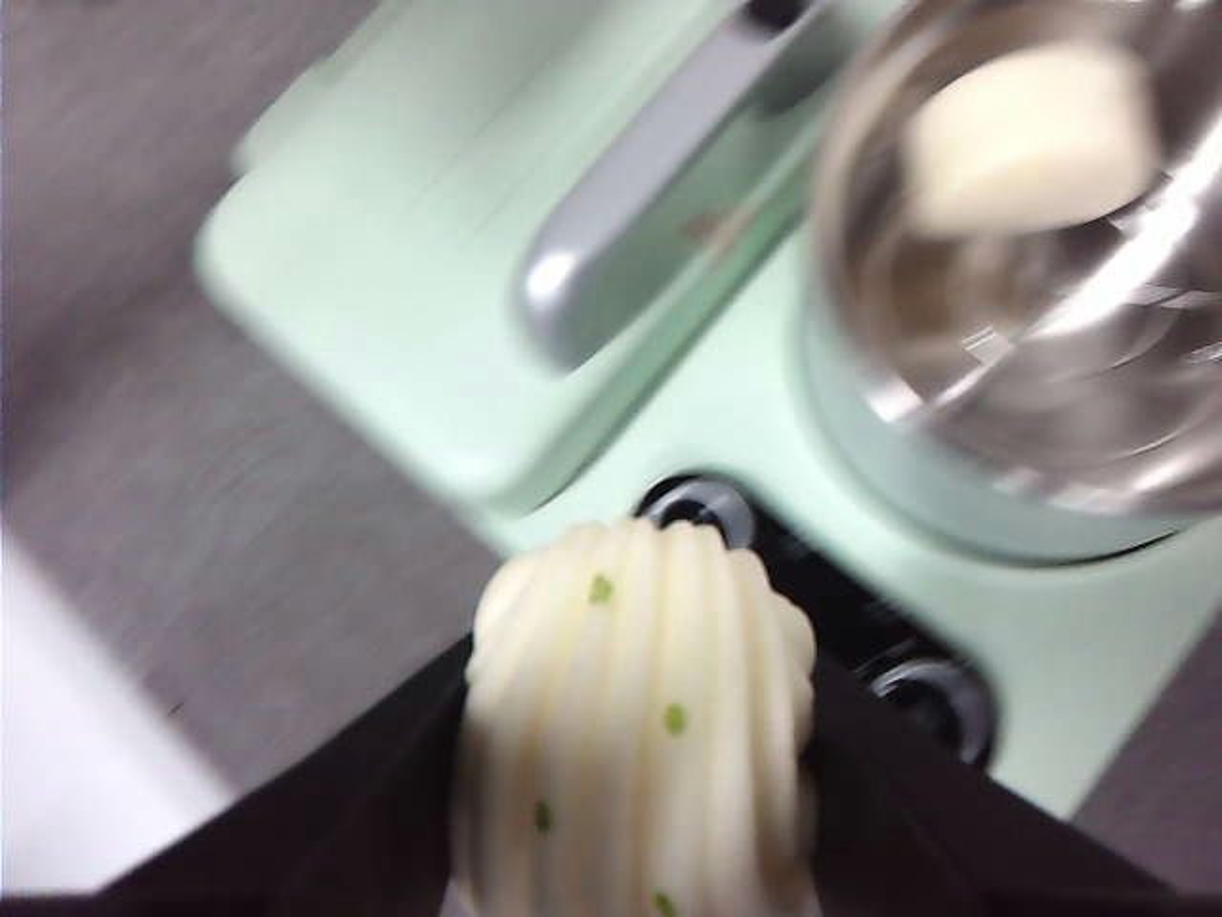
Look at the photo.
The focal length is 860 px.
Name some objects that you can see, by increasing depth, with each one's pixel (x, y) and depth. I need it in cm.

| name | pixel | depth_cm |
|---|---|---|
| metal mixing bowl | [1058, 394] | 24.1 |
| mint green stand mixer | [548, 258] | 24.5 |

